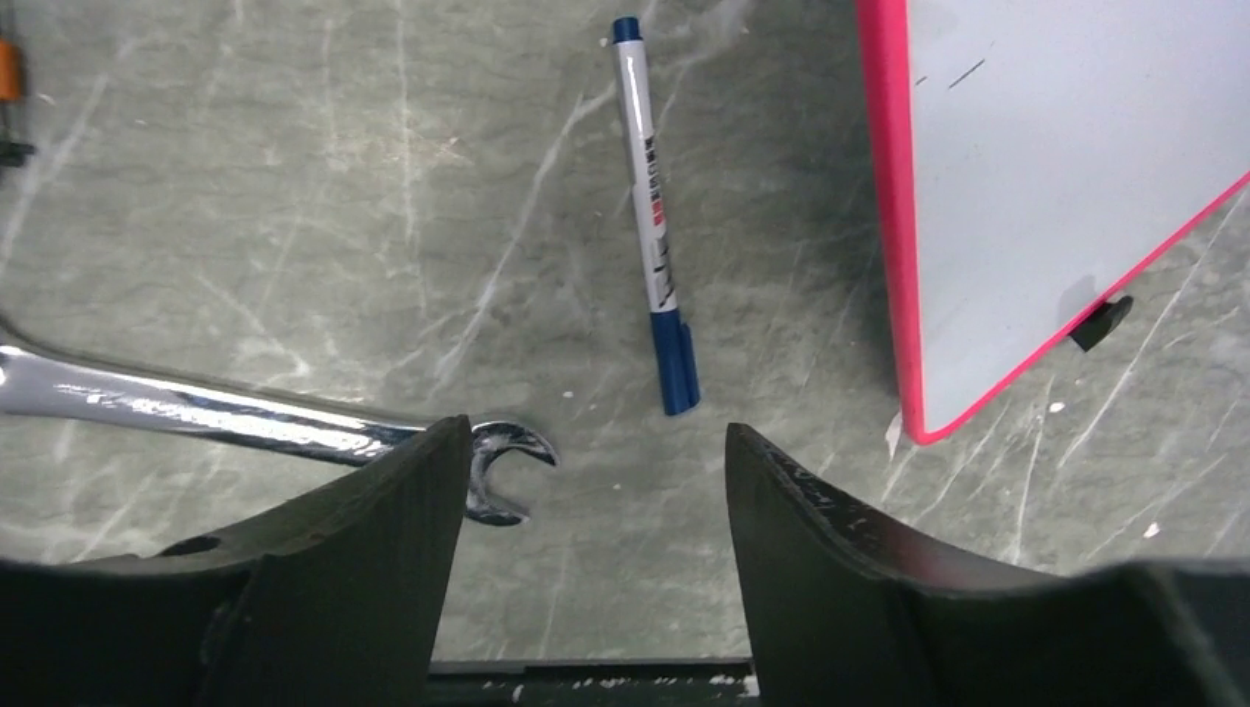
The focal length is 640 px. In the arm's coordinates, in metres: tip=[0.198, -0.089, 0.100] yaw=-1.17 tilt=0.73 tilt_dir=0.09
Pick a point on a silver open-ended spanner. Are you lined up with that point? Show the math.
Silver open-ended spanner: pixel (67, 386)
Where the gripper would land if lowered straight down: (542, 356)
Offset right in the image ≈ -0.151 m
Offset up in the image ≈ -0.003 m
Image right, in the arm's axes = (cos(yaw), sin(yaw)) = (cos(-1.17), sin(-1.17)) = (0.390, -0.921)
Image up, in the arm's axes = (-sin(yaw), cos(yaw)) = (0.921, 0.390)
Move = offset right × image right + offset up × image up = -0.151 × (0.390, -0.921) + (-0.003) × (0.921, 0.390) = (-0.062, 0.138) m
Goal = tip + move = (0.198, -0.089) + (-0.062, 0.138) = (0.136, 0.049) m
Distance to move = √((-0.062)² + 0.138²) = 0.151 m
Lined up (within 0.02 m)? 0.151 ≥ 0.02, so no
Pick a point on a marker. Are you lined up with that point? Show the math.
Marker: pixel (669, 332)
Where the gripper would land if lowered straight down: (542, 356)
Offset right in the image ≈ 0.047 m
Offset up in the image ≈ 0.009 m
Image right, in the arm's axes = (cos(yaw), sin(yaw)) = (cos(-1.17), sin(-1.17)) = (0.390, -0.921)
Image up, in the arm's axes = (-sin(yaw), cos(yaw)) = (0.921, 0.390)
Move = offset right × image right + offset up × image up = 0.047 × (0.390, -0.921) + 0.009 × (0.921, 0.390) = (0.027, -0.040) m
Goal = tip + move = (0.198, -0.089) + (0.027, -0.040) = (0.225, -0.129) m
Distance to move = √(0.027² + (-0.040)²) = 0.048 m
Lined up (within 0.02 m)? 0.048 ≥ 0.02, so no
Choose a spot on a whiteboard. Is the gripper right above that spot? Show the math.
Whiteboard: pixel (1060, 106)
Where the gripper would land if lowered straight down: (542, 356)
Offset right in the image ≈ 0.108 m
Offset up in the image ≈ 0.076 m
Image right, in the arm's axes = (cos(yaw), sin(yaw)) = (cos(-1.17), sin(-1.17)) = (0.390, -0.921)
Image up, in the arm's axes = (-sin(yaw), cos(yaw)) = (0.921, 0.390)
Move = offset right × image right + offset up × image up = 0.108 × (0.390, -0.921) + 0.076 × (0.921, 0.390) = (0.112, -0.070) m
Goal = tip + move = (0.198, -0.089) + (0.112, -0.070) = (0.310, -0.159) m
Distance to move = √(0.112² + (-0.070)²) = 0.132 m
Lined up (within 0.02 m)? 0.132 ≥ 0.02, so no
